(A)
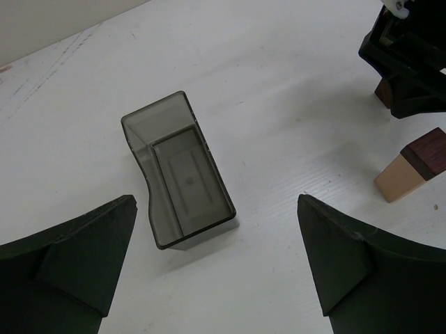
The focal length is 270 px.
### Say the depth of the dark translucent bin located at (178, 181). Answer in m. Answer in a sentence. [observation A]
That's 0.338 meters.

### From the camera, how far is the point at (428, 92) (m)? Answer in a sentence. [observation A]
Its depth is about 0.252 meters.

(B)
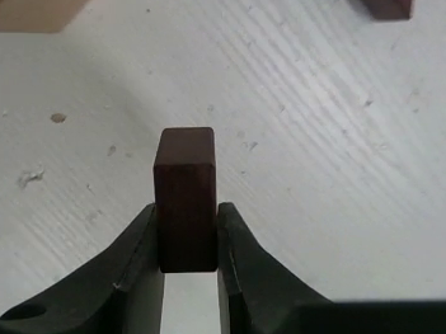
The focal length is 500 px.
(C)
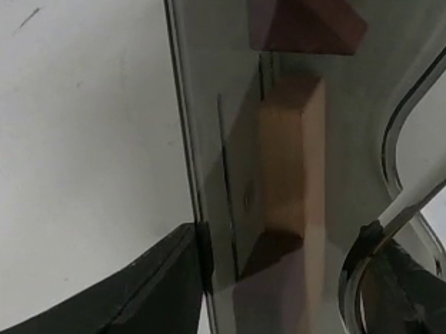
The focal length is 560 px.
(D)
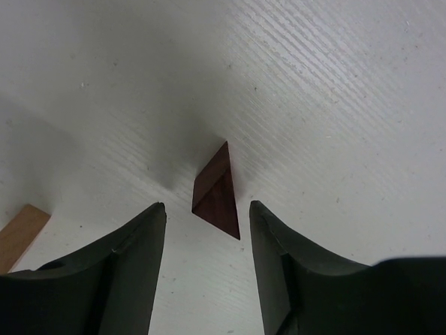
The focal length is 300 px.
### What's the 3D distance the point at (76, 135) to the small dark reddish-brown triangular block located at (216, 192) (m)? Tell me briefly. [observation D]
Close to 0.076 meters.

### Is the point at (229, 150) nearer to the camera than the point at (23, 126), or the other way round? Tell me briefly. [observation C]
The point at (229, 150).

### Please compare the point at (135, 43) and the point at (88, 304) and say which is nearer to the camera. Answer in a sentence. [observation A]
The point at (88, 304) is closer.

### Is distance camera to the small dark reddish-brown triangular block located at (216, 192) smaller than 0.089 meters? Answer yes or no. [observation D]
no

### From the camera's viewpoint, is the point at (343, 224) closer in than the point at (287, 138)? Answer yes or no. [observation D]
no

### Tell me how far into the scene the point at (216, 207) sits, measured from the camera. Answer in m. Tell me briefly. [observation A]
0.317 meters.

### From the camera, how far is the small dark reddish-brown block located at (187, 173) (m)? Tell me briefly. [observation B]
Depth: 0.121 meters.

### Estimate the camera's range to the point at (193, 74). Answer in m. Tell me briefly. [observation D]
0.135 meters from the camera.

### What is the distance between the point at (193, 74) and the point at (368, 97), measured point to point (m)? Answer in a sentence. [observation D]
It's about 0.083 meters.

